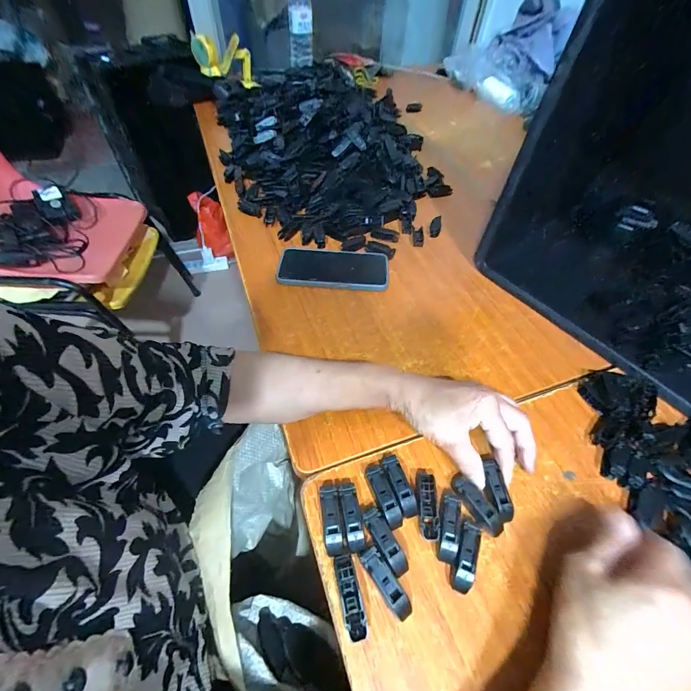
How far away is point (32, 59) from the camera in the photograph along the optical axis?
1.819 metres

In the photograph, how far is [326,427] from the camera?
1.201 ft

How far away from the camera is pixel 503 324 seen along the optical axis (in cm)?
47.6

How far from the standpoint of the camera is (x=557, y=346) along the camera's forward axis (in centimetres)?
45.2

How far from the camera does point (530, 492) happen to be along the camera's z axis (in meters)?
0.336

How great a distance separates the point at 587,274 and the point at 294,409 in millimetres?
586

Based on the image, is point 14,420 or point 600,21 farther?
point 600,21

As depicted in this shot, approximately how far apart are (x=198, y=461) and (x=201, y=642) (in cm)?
18.3

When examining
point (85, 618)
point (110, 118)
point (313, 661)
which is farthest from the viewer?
point (110, 118)

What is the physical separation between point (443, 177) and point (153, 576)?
0.760 metres

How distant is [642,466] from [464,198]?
1.798ft

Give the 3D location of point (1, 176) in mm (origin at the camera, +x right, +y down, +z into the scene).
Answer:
(-828, -407, 813)

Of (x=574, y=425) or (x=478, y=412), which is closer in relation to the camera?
(x=478, y=412)

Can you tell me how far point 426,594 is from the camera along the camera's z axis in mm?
283

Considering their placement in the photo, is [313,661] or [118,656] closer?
[118,656]

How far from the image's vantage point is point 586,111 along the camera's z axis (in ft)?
1.345

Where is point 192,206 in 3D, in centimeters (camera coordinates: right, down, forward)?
(-61.9, -56.1, 136.5)

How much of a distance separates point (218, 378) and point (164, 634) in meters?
0.197

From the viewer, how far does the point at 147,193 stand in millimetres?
1452

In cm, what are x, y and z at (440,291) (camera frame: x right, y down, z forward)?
(14.3, -8.0, 50.7)

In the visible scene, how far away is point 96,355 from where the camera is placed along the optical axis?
0.237 m

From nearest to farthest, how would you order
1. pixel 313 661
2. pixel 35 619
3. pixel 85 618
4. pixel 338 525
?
pixel 35 619, pixel 85 618, pixel 338 525, pixel 313 661

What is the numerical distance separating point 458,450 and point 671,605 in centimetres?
16.1
